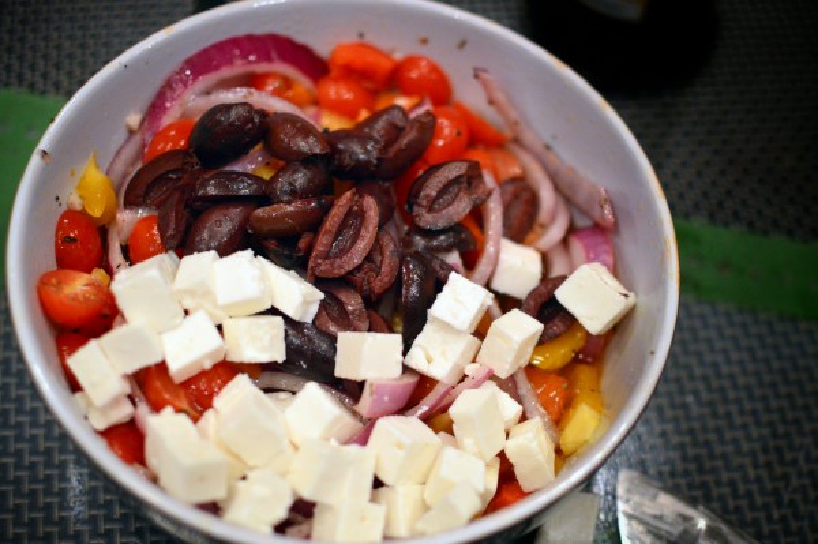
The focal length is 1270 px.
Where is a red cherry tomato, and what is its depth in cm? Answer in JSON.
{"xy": [75, 299], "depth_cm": 36.7}
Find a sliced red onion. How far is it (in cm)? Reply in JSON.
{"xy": [228, 70], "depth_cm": 43.1}
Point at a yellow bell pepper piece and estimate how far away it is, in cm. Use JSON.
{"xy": [97, 192], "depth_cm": 40.1}
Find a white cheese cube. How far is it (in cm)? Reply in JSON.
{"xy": [252, 426], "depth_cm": 34.2}
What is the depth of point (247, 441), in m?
0.344
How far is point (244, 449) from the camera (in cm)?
34.4
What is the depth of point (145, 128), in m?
0.420
